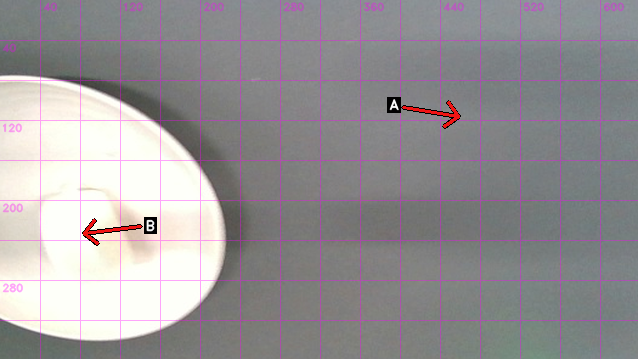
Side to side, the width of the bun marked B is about 4.9 cm.
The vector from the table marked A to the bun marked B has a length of 24.3 cm.
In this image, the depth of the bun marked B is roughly 28.6 cm.
